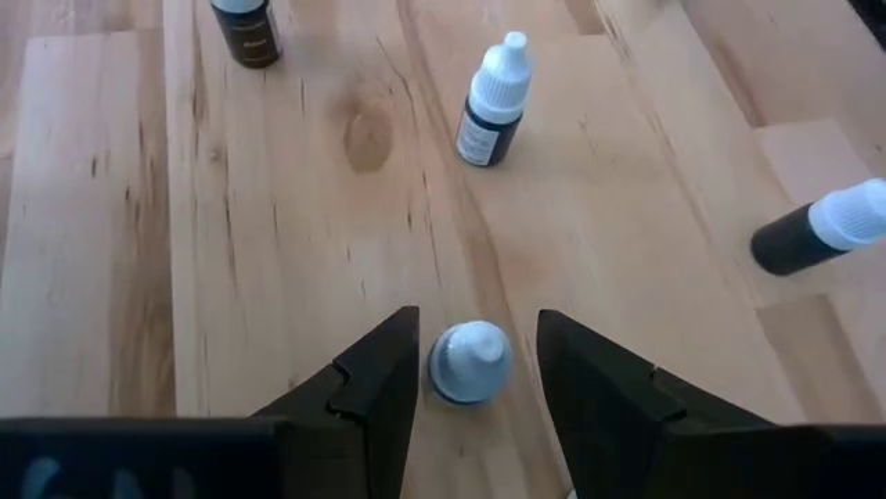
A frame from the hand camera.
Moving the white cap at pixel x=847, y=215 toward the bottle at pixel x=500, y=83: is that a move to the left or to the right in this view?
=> Left
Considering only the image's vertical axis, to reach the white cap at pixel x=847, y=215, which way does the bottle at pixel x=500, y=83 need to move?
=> Down
